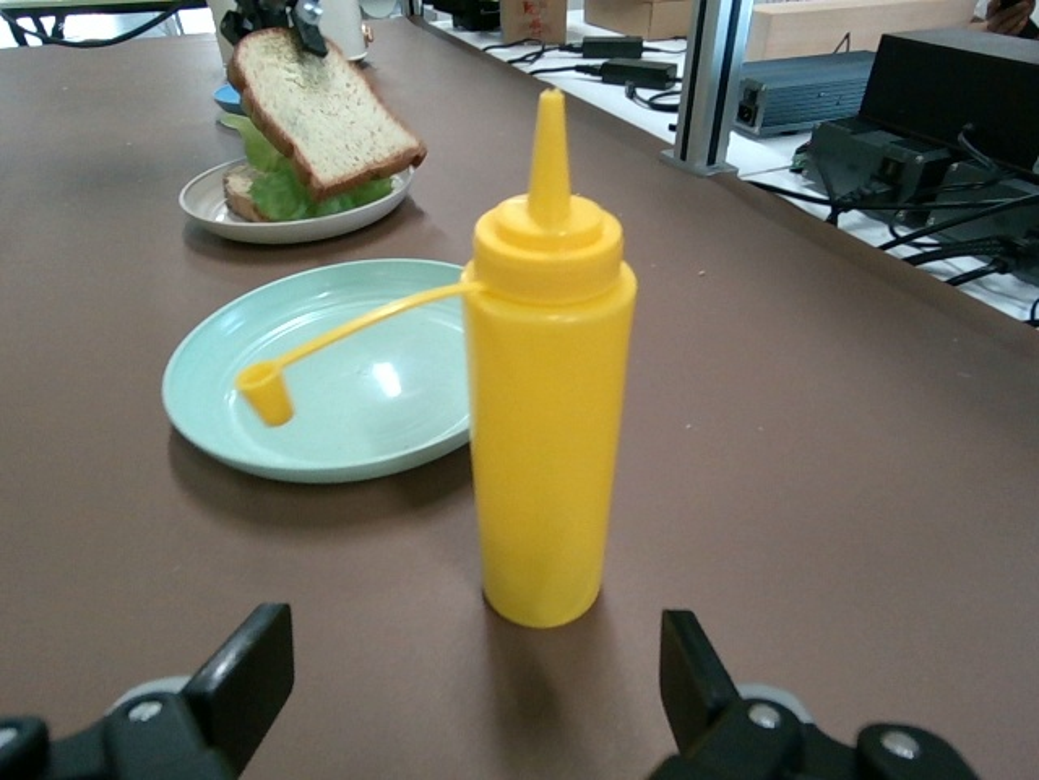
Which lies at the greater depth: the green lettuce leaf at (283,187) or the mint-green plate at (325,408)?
The green lettuce leaf

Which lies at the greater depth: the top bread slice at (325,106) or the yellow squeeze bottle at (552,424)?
The top bread slice

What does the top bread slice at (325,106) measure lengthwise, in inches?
5.7 in

